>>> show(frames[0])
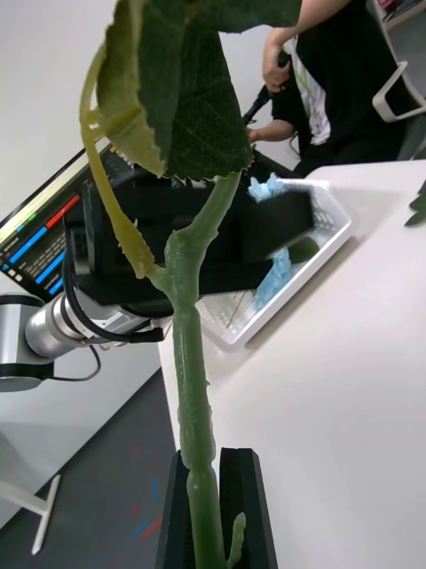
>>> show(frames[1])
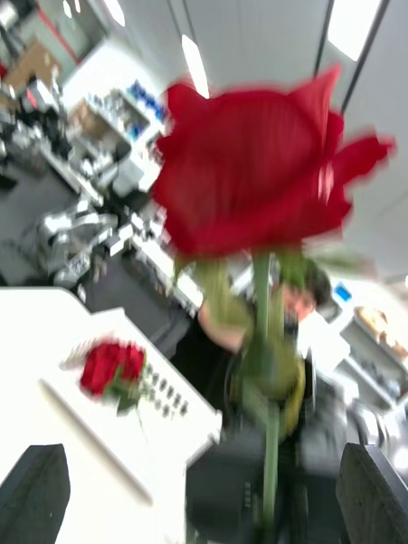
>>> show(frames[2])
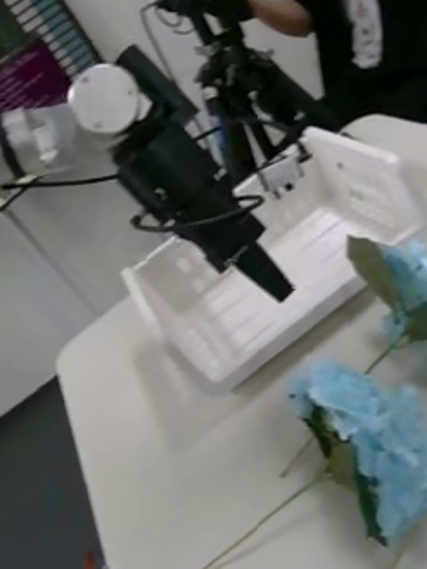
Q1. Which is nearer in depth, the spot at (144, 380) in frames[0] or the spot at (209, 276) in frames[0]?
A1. The spot at (209, 276) in frames[0]

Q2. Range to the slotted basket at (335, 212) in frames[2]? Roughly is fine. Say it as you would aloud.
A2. One thousand twenty-eight millimetres

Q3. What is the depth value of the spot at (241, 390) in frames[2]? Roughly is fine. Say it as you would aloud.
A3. Eight hundred forty-six millimetres

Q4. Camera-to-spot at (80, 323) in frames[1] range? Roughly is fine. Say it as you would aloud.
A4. Six hundred fifty-seven millimetres

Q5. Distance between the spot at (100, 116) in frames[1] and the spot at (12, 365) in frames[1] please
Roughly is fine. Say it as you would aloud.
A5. Six thousand six hundred sixty-four millimetres

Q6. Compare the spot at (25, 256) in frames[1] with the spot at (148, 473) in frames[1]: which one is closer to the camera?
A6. The spot at (148, 473) in frames[1]

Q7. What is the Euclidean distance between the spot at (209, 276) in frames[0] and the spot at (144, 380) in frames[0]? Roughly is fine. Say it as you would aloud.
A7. Two thousand six hundred eighty-one millimetres

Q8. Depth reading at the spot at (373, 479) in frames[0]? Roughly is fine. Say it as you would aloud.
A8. Three hundred fifty-nine millimetres

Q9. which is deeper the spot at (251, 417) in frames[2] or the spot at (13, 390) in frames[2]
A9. The spot at (13, 390) in frames[2]

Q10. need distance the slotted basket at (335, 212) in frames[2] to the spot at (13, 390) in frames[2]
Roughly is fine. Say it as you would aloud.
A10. Two thousand twenty-four millimetres

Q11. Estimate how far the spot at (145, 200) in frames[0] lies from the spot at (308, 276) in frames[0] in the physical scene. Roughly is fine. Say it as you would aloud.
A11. Five hundred sixteen millimetres

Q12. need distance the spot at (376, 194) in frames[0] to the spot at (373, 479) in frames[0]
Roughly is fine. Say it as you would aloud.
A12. Five hundred fifty-eight millimetres

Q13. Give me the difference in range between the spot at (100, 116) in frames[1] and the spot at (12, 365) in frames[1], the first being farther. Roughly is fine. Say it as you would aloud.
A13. Five thousand seven hundred seventy-eight millimetres

